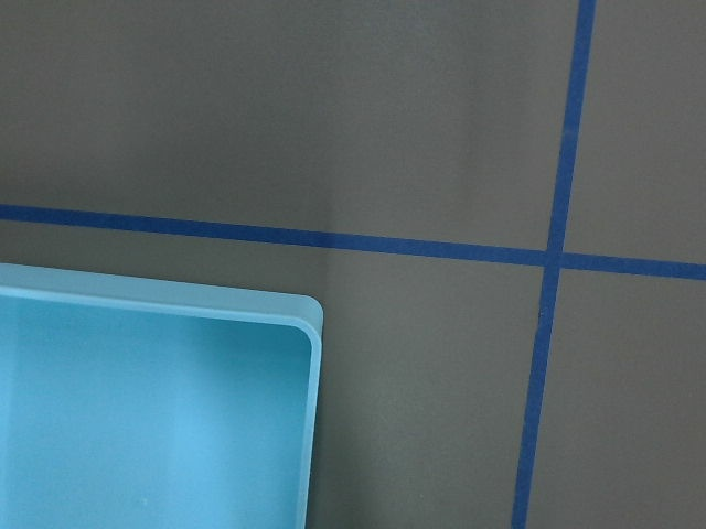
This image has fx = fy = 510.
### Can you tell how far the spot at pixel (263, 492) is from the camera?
About 34.6 centimeters.

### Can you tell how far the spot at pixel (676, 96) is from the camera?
About 31.7 centimeters.

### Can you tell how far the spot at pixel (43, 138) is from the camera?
About 33.0 centimeters.

